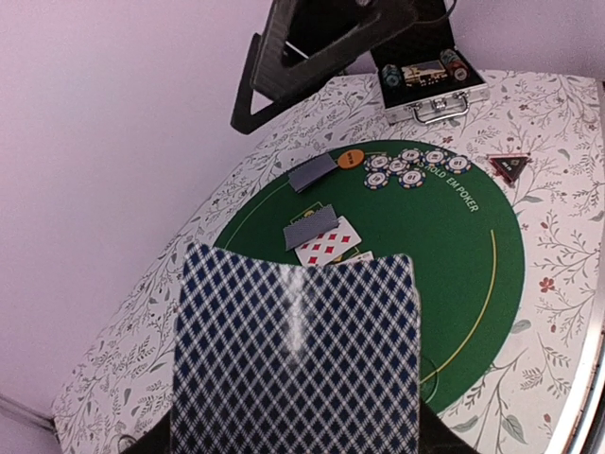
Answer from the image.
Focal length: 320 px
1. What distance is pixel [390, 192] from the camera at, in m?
0.452 m.
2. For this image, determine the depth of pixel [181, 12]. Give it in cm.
54.4 cm.
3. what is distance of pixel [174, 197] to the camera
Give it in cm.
64.0 cm.
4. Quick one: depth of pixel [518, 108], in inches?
17.4 in.
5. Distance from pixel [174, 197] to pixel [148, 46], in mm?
316 mm.
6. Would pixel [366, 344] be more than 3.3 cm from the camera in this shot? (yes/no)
Yes.
